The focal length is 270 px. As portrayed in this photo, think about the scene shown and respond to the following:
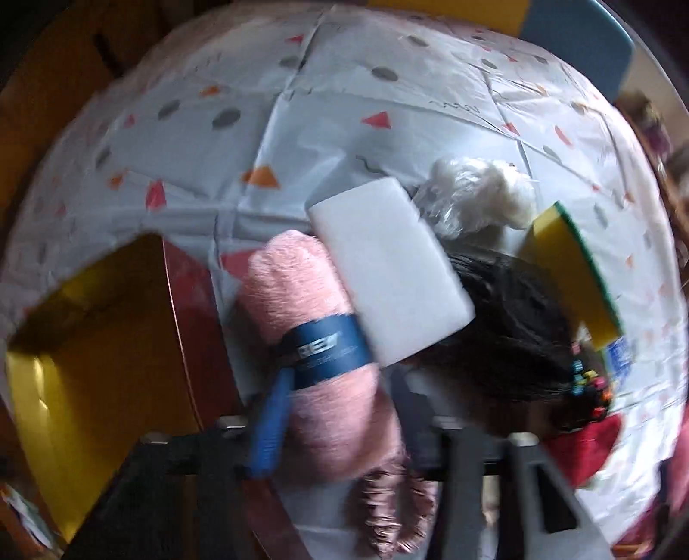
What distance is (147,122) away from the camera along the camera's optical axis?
18.7 cm

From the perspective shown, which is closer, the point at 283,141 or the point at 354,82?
the point at 283,141

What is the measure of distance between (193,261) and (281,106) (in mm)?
157

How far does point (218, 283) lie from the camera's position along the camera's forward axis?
15.4 cm

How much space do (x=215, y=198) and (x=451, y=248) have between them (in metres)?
0.166

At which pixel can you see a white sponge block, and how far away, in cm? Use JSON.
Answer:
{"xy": [387, 271], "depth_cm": 13.3}

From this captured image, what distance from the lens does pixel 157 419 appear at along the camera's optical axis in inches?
5.38

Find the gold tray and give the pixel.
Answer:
(98, 353)

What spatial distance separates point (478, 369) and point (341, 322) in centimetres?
9.2

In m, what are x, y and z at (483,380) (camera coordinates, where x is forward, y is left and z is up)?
(0.143, -0.091, -0.050)

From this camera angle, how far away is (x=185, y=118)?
184 mm

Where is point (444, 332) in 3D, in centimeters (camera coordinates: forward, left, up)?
(12.6, -5.3, -1.6)

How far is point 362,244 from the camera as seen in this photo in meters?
0.137

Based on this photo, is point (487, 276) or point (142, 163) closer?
point (487, 276)

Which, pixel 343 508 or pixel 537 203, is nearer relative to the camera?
pixel 343 508

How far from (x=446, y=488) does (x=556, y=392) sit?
121mm

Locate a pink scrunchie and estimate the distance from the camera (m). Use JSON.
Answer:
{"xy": [387, 508], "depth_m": 0.118}

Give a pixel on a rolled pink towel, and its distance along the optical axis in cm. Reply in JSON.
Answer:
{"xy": [318, 344], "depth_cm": 11.5}

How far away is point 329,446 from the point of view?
0.108 m

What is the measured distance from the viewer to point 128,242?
0.103m

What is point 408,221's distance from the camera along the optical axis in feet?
0.451
